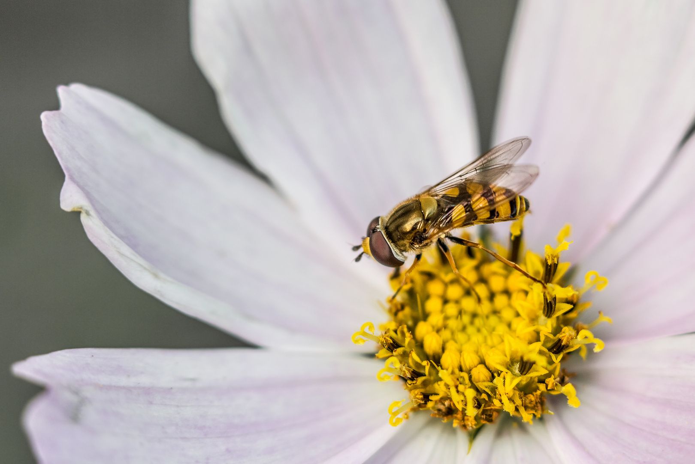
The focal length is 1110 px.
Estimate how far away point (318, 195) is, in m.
0.063
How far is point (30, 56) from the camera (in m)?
0.071
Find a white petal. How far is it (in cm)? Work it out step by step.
Position in the image: (200, 230)
Edges: (42, 115), (351, 343)
Size in pixels = √((351 − 42)² + (343 − 115)²) = 384 px
Real size ≈ 2.1 cm
Distance from the camera = focal length × real size ÷ size in pixels = 1110 × 2.1 ÷ 384 = 6.1 cm
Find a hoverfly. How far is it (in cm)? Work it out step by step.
Position in the image: (454, 208)
Edges: (356, 259), (536, 166)
Size in pixels = √((536 − 356)² + (259 − 166)²) = 203 px
Real size ≈ 1.0 cm
Distance from the camera = focal length × real size ÷ size in pixels = 1110 × 1.0 ÷ 203 = 5.5 cm
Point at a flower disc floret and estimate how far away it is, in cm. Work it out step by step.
Position in the image: (484, 335)
Edges: (377, 373), (607, 283)
Size in pixels = √((607 − 377)² + (373 − 283)²) = 247 px
Real size ≈ 1.2 cm
Distance from the camera = focal length × real size ÷ size in pixels = 1110 × 1.2 ÷ 247 = 5.4 cm
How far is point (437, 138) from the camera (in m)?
0.064
